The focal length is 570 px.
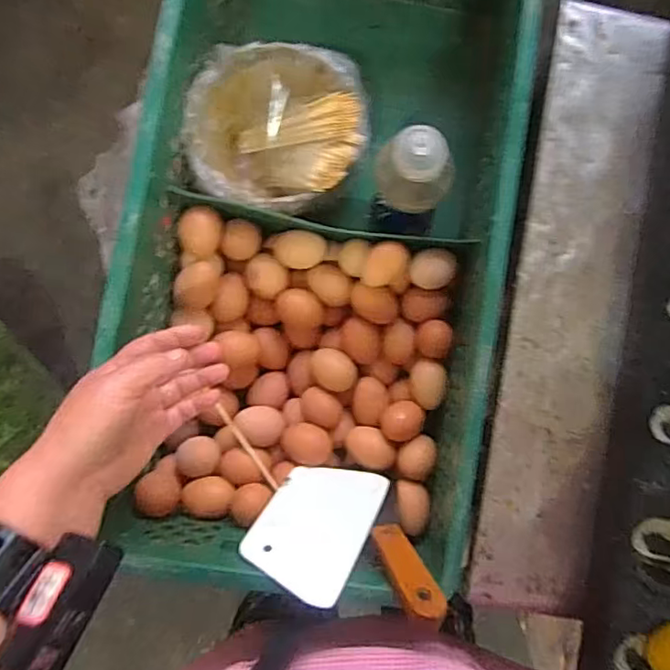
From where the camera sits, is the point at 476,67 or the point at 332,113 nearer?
the point at 332,113

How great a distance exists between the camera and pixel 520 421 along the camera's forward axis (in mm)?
471

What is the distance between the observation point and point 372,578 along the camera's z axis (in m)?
0.49

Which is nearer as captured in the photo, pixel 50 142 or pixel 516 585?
pixel 516 585

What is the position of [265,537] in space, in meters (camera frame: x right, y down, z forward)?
(-0.056, 0.176, 0.521)

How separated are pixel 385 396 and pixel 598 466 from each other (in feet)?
0.75

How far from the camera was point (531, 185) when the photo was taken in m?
0.48

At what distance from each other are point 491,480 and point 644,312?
19.4 centimetres

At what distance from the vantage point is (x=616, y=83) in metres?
0.47

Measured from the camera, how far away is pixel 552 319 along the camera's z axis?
1.542ft

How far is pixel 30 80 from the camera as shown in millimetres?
1332

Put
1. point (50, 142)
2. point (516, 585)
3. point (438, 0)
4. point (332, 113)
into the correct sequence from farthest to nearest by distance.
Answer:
point (50, 142) → point (438, 0) → point (332, 113) → point (516, 585)

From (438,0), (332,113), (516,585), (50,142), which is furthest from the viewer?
(50,142)

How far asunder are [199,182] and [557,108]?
0.34 meters

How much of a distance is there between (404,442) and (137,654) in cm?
92.0

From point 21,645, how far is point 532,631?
69.6 centimetres

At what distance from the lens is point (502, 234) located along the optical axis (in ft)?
1.60

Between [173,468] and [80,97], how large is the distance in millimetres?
1041

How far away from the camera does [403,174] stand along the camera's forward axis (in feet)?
1.51

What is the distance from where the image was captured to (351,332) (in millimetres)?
614

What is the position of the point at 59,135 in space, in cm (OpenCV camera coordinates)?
(-59.4, -44.3, 132.7)

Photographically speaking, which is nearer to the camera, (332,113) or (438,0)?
(332,113)

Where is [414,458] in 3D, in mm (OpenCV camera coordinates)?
(86, 127, 594)
